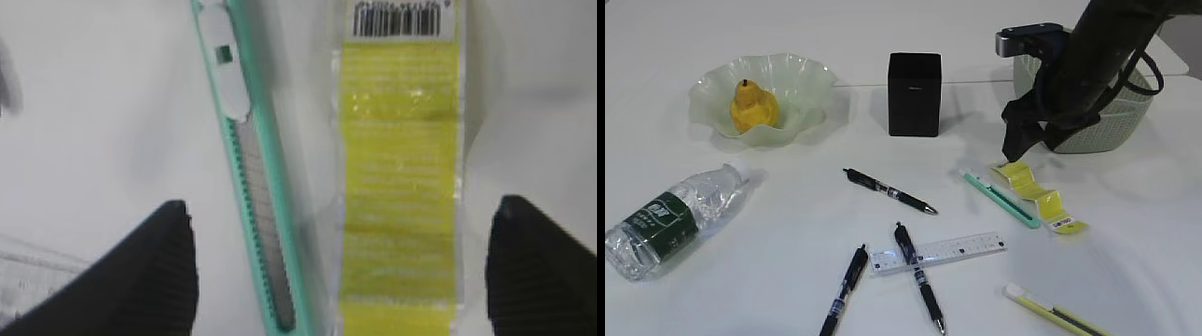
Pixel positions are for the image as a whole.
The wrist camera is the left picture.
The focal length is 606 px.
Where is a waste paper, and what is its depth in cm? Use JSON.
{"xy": [399, 187], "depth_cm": 18.2}
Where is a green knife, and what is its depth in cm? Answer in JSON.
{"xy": [248, 155], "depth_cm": 18.5}
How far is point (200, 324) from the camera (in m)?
0.20
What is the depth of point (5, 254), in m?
0.20
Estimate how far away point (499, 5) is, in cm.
18.0
